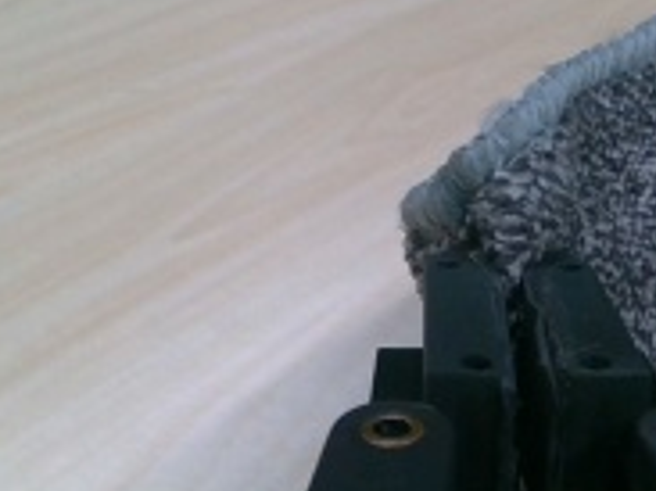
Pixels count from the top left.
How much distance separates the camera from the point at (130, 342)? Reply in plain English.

The depth is 245 mm.

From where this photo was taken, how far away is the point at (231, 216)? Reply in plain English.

About 275 mm.

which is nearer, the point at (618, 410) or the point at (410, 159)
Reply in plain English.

The point at (618, 410) is nearer.

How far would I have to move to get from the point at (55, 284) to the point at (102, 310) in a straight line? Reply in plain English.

Around 19 mm.

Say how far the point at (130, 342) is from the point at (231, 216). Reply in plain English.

I'd say 56 mm.

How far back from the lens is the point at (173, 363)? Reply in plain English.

Maybe 240 mm.

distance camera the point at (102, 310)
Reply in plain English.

253 mm or so.

